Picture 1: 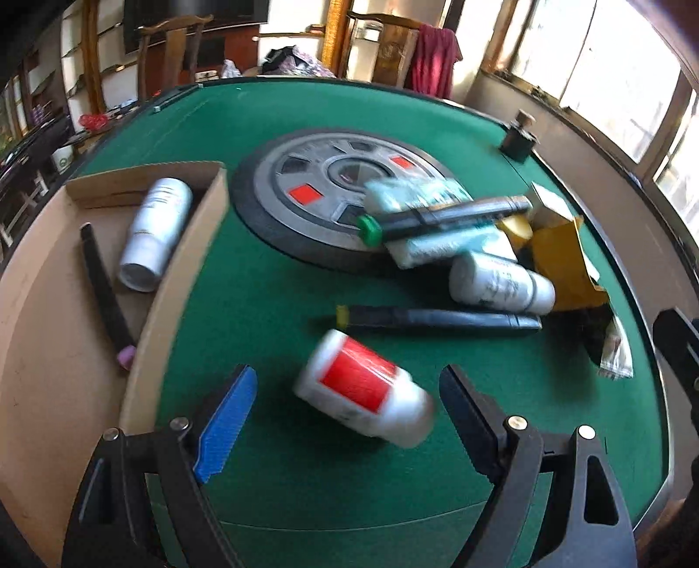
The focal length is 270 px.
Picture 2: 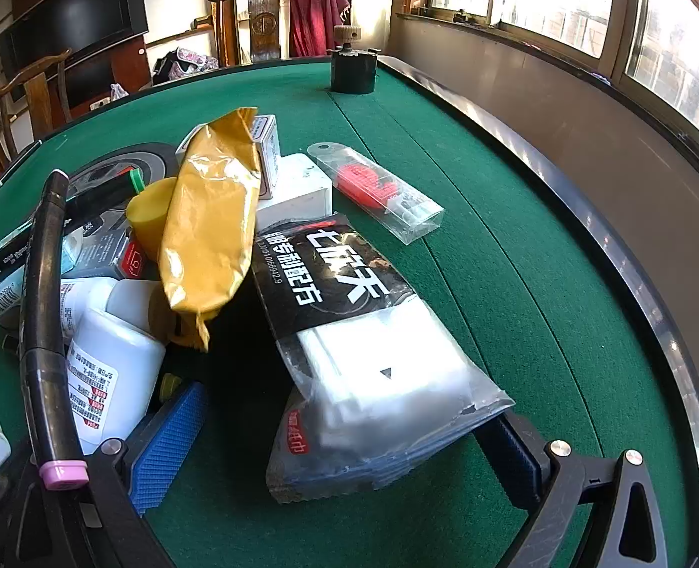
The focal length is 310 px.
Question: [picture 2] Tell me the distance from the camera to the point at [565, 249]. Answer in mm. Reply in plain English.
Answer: That's 200 mm.

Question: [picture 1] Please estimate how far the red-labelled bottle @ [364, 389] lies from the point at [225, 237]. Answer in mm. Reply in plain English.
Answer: 135 mm

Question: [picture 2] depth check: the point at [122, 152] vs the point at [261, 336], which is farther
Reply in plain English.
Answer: The point at [122, 152] sits farther back.

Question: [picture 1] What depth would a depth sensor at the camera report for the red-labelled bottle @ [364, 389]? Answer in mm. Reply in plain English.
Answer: The depth is 94 mm.

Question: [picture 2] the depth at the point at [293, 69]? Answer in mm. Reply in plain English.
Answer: The camera is 458 mm from the point at [293, 69].

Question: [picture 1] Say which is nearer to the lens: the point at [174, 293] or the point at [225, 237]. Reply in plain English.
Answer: Closer: the point at [174, 293]

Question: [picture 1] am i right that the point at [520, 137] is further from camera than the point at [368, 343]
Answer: Yes.

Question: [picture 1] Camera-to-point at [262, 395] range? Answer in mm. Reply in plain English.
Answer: Looks like 117 mm.

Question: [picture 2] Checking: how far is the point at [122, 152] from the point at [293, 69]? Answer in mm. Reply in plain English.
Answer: About 346 mm.

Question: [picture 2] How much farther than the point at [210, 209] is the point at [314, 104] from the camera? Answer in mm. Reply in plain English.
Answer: The gap is 227 mm.

